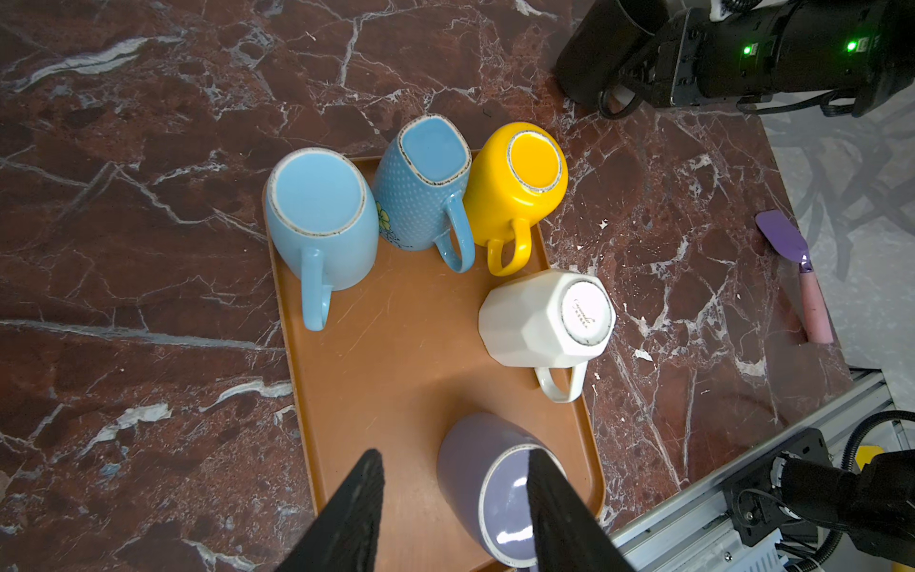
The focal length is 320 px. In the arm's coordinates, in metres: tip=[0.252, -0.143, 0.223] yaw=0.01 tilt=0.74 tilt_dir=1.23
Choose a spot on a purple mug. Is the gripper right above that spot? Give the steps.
Purple mug: pixel (490, 476)
Spot straight below the gripper: (381, 398)
Offset right in the image ≈ 0.068 m
Offset up in the image ≈ -0.043 m
Image right, in the arm's axes = (cos(yaw), sin(yaw)) = (cos(0.01), sin(0.01)) = (1.000, 0.010)
Image up, in the arm's axes = (-sin(yaw), cos(yaw)) = (-0.010, 1.000)
Move = offset right × image right + offset up × image up = 0.068 × (1.000, 0.010) + (-0.043) × (-0.010, 1.000) = (0.068, -0.042) m
New position = tip + move = (0.252, -0.143) + (0.068, -0.042) = (0.320, -0.185) m
Length of the move = √(0.068² + (-0.042)²) = 0.080 m
Lined up (within 0.02 m)? 0.080 ≥ 0.02, so no
